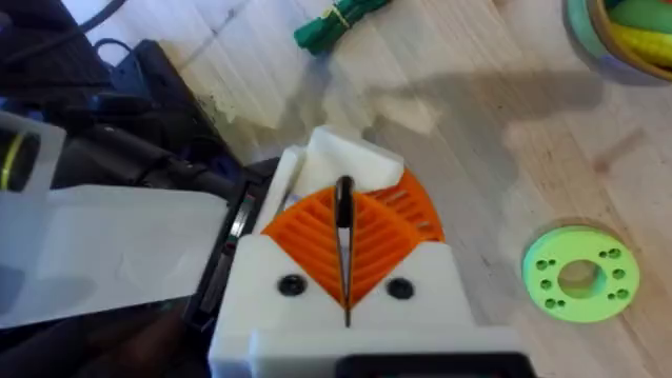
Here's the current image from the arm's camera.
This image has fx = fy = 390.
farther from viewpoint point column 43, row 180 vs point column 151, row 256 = Point column 151, row 256.
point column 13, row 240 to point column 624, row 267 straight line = 409 millimetres.
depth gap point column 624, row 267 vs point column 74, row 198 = 169 millimetres.
